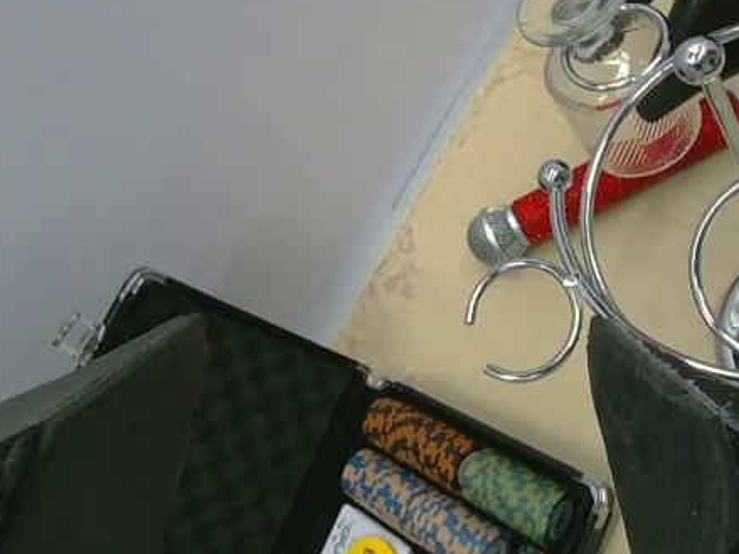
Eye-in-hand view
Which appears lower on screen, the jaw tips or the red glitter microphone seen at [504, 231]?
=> The jaw tips
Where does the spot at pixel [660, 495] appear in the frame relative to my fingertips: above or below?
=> Below
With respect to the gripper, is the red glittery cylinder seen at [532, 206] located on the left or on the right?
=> Right
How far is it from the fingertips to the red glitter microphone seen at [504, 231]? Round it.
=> 15 inches
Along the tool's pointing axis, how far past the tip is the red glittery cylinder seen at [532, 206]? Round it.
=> 11 inches
